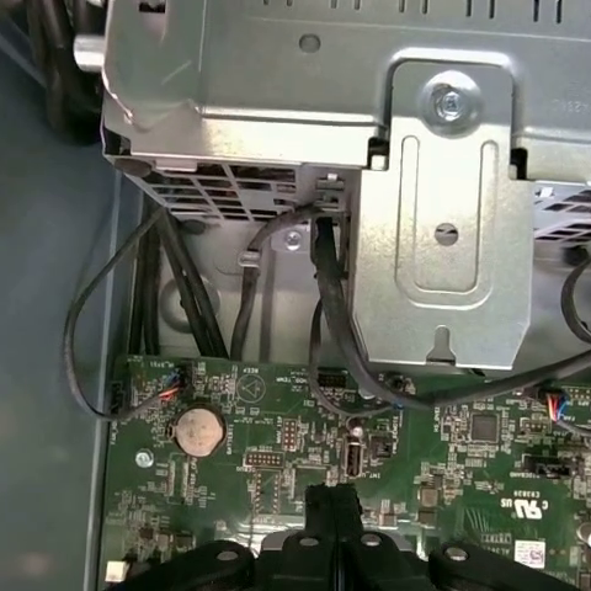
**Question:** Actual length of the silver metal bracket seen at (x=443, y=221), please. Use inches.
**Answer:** 2.9 in.

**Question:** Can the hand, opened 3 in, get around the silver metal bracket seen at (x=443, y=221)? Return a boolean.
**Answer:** True

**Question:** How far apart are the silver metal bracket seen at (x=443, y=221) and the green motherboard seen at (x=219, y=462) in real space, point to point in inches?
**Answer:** 5.5 in.

